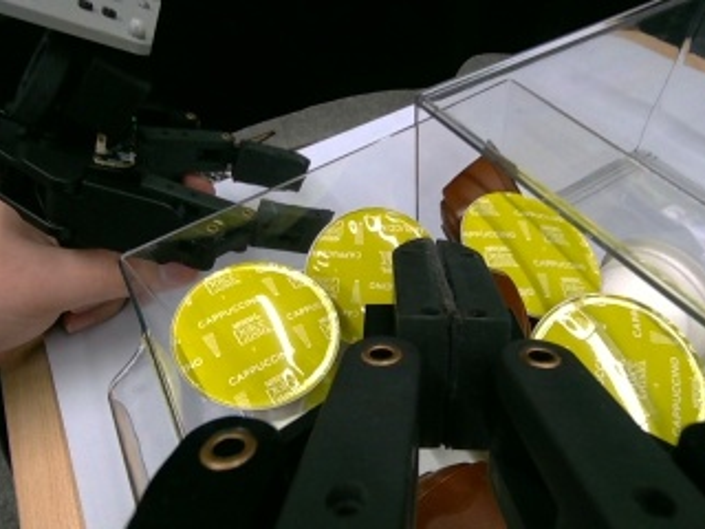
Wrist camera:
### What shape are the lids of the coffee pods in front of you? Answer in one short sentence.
The lids are round.

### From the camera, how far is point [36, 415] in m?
0.255

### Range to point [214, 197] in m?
0.194

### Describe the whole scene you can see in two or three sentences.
My black gripper fingers are reaching over a clear plastic container holding several coffee pods with shiny yellow-green lids, along with some brown items. The container rests on a white surface with a wooden edge showing at the lower left. On the left, a person's hand is beside another black gripper-like device, and the background is dark.

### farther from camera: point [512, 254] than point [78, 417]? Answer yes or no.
No

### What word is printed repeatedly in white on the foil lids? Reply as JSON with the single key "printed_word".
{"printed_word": "CAPPUCCINO"}

